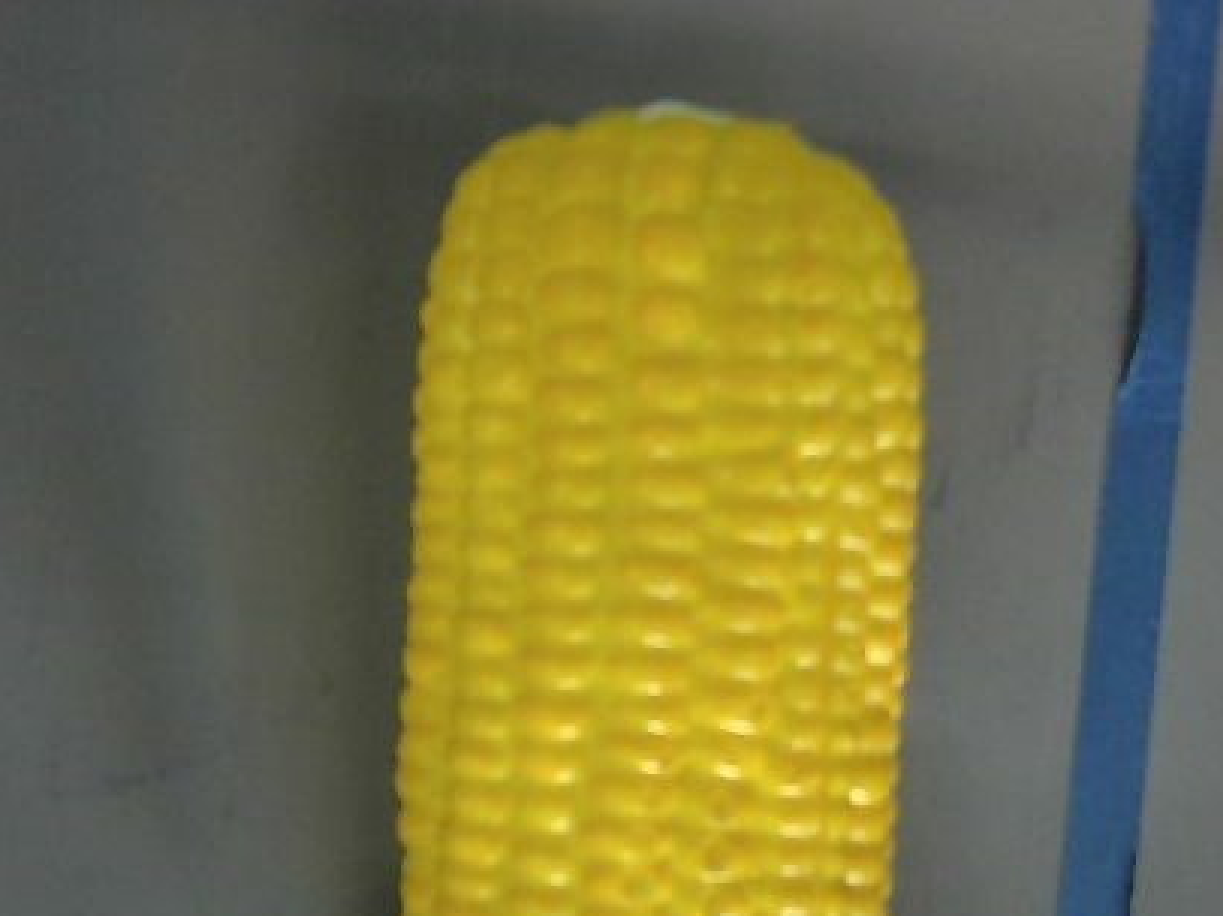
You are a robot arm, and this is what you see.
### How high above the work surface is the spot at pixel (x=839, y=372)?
Around 1.7 inches

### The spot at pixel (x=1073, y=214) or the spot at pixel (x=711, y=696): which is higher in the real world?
The spot at pixel (x=711, y=696)

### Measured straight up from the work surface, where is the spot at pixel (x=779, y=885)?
Around 1.7 inches

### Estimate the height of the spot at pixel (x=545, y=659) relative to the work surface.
Around 1.6 inches

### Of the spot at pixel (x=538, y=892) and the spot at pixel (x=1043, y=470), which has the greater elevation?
The spot at pixel (x=538, y=892)

